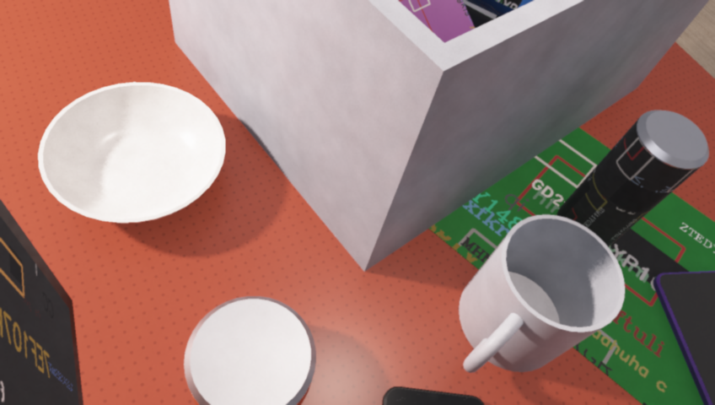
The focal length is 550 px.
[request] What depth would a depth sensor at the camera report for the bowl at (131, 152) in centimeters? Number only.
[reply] 46.2
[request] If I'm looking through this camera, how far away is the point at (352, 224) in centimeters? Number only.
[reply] 41.8
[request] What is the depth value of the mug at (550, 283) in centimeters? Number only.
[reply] 44.2
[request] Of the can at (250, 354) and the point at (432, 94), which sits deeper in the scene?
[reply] can at (250, 354)
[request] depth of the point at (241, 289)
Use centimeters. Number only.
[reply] 41.6
